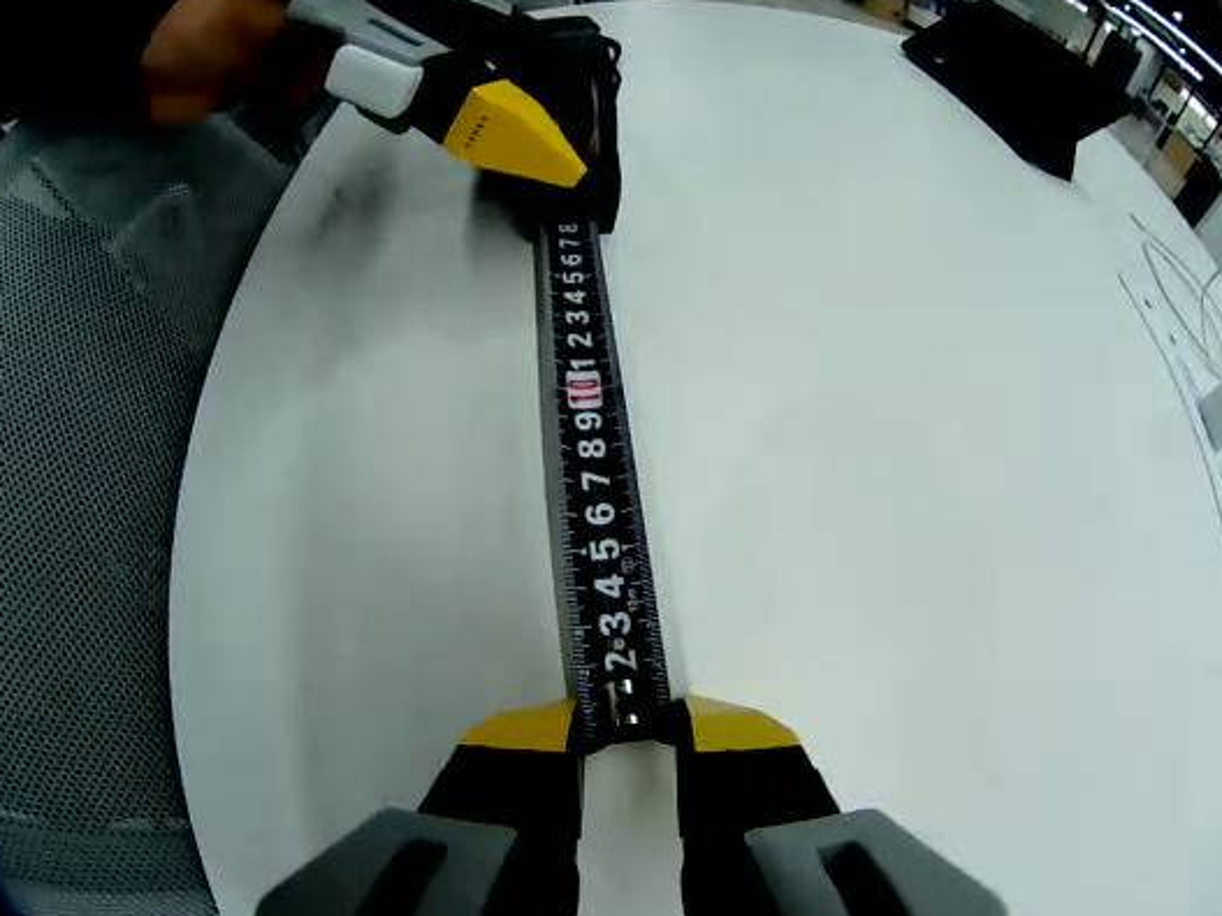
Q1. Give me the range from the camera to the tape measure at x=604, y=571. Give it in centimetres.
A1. 13

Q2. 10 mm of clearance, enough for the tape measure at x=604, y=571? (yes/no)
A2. No

